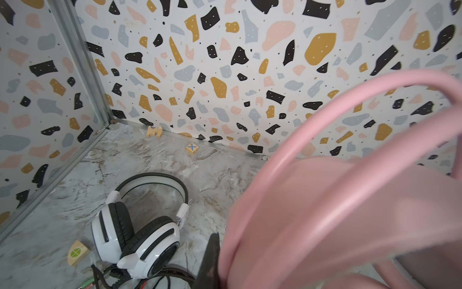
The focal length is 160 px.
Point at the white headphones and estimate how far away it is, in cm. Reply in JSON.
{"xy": [142, 252], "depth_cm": 25.4}
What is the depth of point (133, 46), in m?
0.41
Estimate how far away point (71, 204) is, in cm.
36.0
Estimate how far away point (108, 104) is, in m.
0.54
